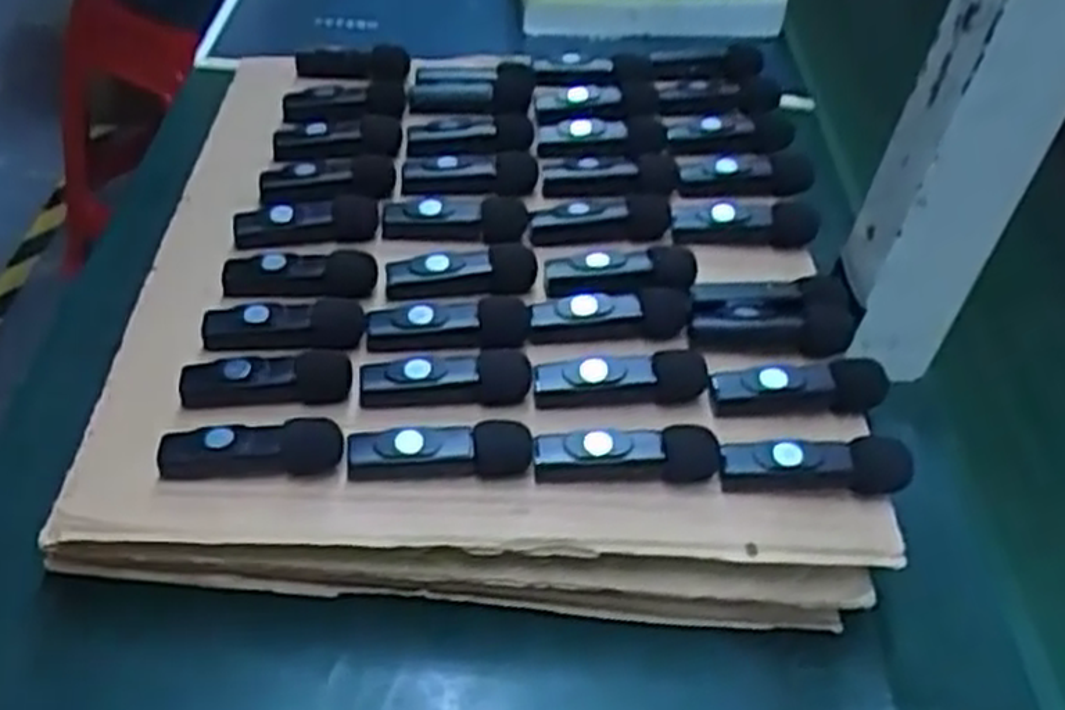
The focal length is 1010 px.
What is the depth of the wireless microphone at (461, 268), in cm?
43.2
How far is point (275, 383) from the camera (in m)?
0.38
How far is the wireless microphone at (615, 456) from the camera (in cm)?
35.9
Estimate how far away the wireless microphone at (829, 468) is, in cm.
35.6
